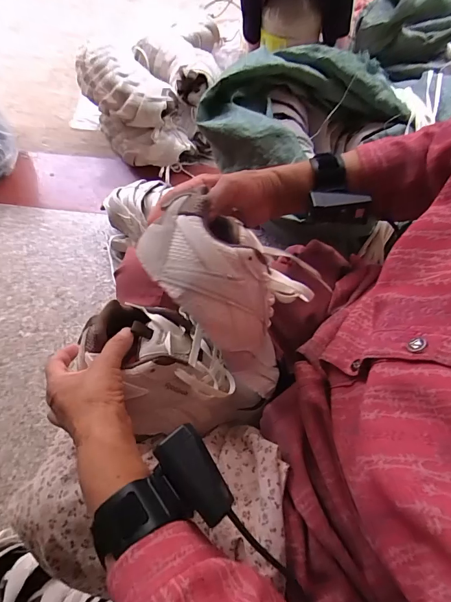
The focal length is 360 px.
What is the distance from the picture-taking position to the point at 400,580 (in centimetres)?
21.1

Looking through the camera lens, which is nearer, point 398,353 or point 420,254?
point 398,353

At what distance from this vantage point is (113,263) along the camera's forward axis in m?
0.97

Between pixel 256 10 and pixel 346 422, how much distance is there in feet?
4.61

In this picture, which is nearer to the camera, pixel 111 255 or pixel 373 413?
pixel 373 413

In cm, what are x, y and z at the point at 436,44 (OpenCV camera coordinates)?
(78.9, -95.9, 129.5)

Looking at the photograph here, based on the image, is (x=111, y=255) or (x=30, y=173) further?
(x=30, y=173)

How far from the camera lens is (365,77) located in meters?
0.68

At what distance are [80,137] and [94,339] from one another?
117.5cm

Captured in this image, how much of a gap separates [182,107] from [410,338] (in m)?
1.05

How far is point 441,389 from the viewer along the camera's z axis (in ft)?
0.69

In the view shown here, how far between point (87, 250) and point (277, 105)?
0.62 metres

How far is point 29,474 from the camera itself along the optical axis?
2.545 feet

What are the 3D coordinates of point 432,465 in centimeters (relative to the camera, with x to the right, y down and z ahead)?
(11.8, 9.4, 20.1)

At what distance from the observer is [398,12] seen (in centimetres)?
130.5

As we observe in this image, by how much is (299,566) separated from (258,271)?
0.847 ft

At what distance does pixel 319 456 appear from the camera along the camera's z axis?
1.045 feet

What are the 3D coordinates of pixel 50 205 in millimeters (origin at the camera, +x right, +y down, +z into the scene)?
(-523, -285, 1095)

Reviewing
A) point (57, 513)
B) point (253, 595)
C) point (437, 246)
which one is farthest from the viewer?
point (57, 513)

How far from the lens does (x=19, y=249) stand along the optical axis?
1033 millimetres

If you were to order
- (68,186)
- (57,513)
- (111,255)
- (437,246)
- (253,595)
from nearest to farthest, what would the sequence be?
1. (253,595)
2. (437,246)
3. (57,513)
4. (111,255)
5. (68,186)

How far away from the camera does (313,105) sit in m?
0.71

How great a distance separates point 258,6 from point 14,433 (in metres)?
1.45
